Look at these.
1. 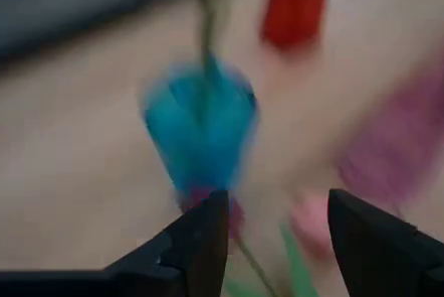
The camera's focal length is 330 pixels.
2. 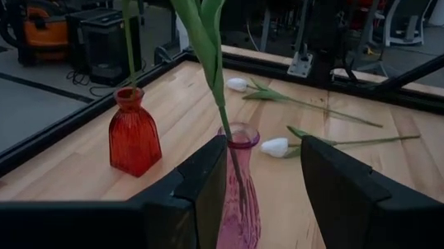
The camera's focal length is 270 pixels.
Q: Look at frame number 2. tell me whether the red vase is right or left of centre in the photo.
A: Left.
